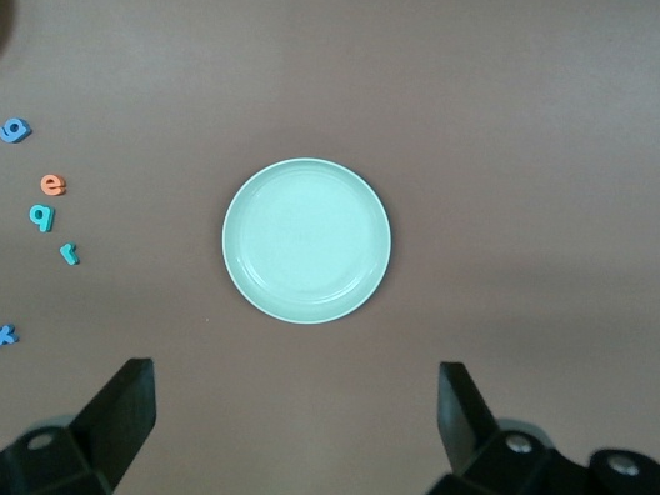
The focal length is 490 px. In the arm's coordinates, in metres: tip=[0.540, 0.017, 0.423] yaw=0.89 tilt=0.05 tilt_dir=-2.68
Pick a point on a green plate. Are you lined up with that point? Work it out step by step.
Green plate: at (306, 240)
Spot straight below the gripper: (336, 212)
Offset right in the picture ≈ -0.037 m
Offset up in the picture ≈ -0.034 m
Picture right, in the arm's axes = (cos(yaw), sin(yaw)) = (cos(0.89), sin(0.89)) = (0.629, 0.777)
Picture up, in the arm's axes = (-sin(yaw), cos(yaw)) = (-0.777, 0.629)
Move = offset right × picture right + offset up × picture up = -0.037 × (0.629, 0.777) + (-0.034) × (-0.777, 0.629) = (0.003, -0.050) m
New position = tip + move = (0.540, 0.017) + (0.003, -0.050) = (0.543, -0.033) m
Length of the move = √(0.003² + (-0.050)²) = 0.050 m
Lined up (within 0.02 m)? 0.050 ≥ 0.02, so no
